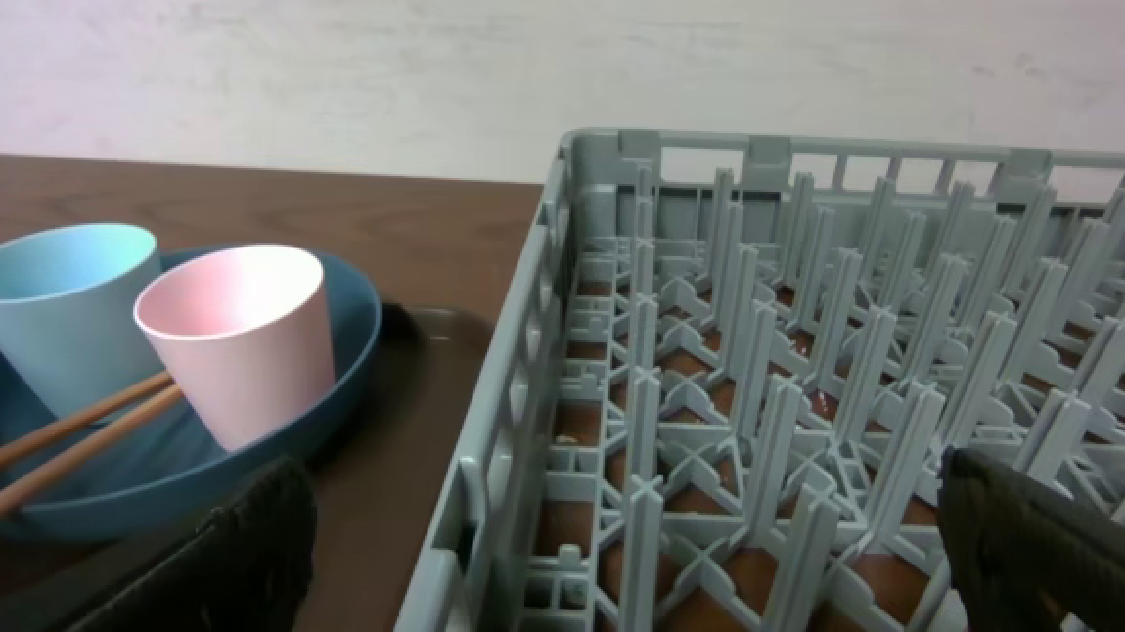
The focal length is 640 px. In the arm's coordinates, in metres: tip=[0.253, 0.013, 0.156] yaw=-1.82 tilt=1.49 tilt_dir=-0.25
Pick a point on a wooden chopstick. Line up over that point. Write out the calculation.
Wooden chopstick: at (134, 417)
Going straight down, the gripper lands: below the image
Offset right in the image ~ -0.210 m
Offset up in the image ~ 0.146 m
Image right, in the arm's axes = (cos(yaw), sin(yaw)) = (cos(-1.82), sin(-1.82)) = (-0.247, -0.969)
Image up, in the arm's axes = (-sin(yaw), cos(yaw)) = (0.969, -0.247)
Move = offset right * image right + offset up * image up = -0.210 * (-0.247, -0.969) + 0.146 * (0.969, -0.247) = (0.193, 0.167) m
New position = tip + move = (0.253, 0.013) + (0.193, 0.167) = (0.446, 0.180) m
Distance to move = sqrt(0.193**2 + 0.167**2) = 0.255 m
Lined up before moving (within 0.02 m)? 0.255 >= 0.02, so no
